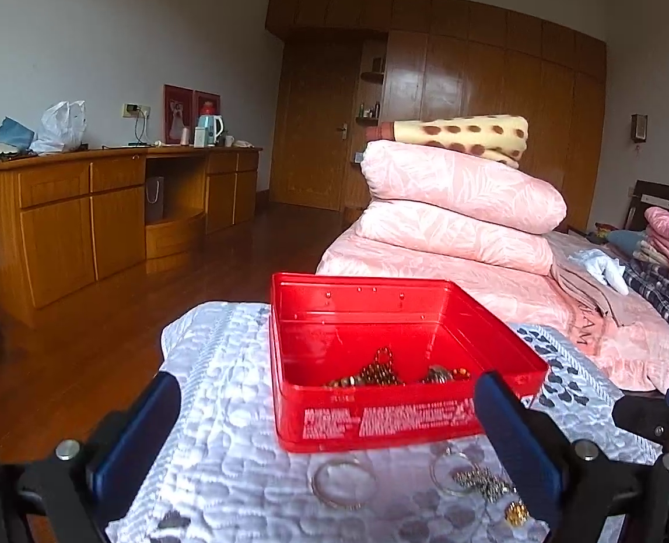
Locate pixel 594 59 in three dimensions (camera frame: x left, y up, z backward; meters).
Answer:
(-2.716, 2.229, -2.504)

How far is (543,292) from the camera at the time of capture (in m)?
0.894

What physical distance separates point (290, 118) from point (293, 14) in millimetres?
1271

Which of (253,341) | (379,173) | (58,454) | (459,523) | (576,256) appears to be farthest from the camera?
(576,256)

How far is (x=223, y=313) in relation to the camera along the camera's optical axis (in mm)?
454

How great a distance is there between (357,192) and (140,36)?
280.9 cm

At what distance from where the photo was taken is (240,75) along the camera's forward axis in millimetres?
3066

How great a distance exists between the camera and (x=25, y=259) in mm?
1001

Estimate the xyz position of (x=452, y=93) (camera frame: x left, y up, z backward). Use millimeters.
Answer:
(-1152, 1739, -3065)

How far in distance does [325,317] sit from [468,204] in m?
0.705

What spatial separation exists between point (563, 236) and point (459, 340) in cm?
200.3

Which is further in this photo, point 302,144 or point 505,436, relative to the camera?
point 302,144

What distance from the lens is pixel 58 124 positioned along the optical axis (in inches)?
42.92

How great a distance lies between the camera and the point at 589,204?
9.806 ft

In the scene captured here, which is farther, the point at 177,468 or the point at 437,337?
the point at 437,337

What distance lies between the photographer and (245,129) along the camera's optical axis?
3.432 meters

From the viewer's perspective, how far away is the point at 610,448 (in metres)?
0.256

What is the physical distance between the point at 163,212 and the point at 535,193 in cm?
186.5

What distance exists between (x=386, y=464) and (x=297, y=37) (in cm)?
434.5

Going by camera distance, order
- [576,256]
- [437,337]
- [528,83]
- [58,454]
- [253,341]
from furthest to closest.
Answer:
1. [528,83]
2. [576,256]
3. [437,337]
4. [253,341]
5. [58,454]

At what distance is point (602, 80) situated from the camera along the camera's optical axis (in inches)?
100.38

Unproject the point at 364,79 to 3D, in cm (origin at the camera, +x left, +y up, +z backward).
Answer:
(-33.0, 204.9, -343.6)

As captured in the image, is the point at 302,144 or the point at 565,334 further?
the point at 302,144
